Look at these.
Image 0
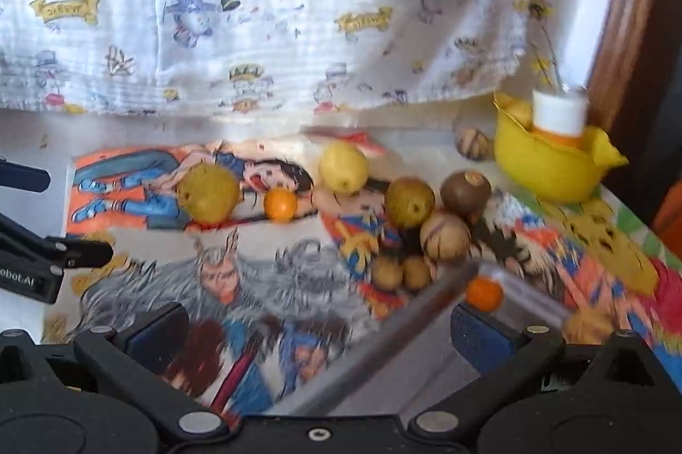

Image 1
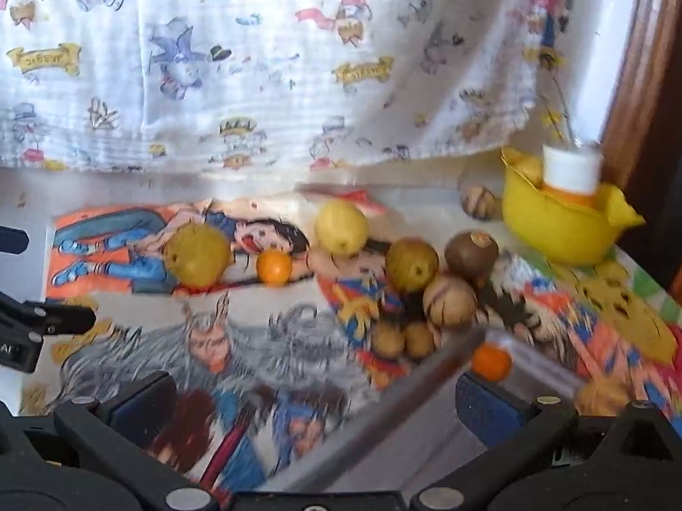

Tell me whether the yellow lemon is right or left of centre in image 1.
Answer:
left
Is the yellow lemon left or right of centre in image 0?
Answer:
left
